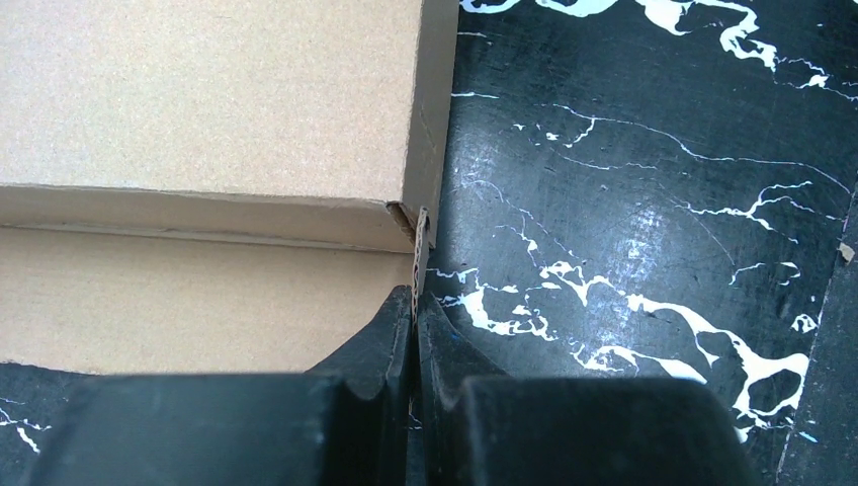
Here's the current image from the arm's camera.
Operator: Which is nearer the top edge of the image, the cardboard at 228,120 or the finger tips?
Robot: the cardboard at 228,120
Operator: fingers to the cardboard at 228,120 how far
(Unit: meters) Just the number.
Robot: 0.079
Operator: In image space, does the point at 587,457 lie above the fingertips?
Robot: no
